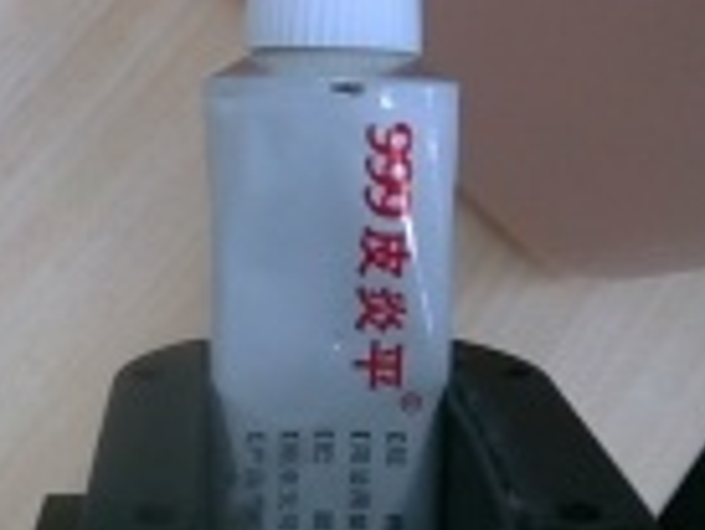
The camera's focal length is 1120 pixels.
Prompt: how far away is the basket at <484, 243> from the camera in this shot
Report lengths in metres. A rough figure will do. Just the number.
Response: Basket not found

Prompt: I need to know which is nearer the camera, pixel <465, 306> or the small white ointment tube at <326, 342>.
Response: small white ointment tube at <326, 342>

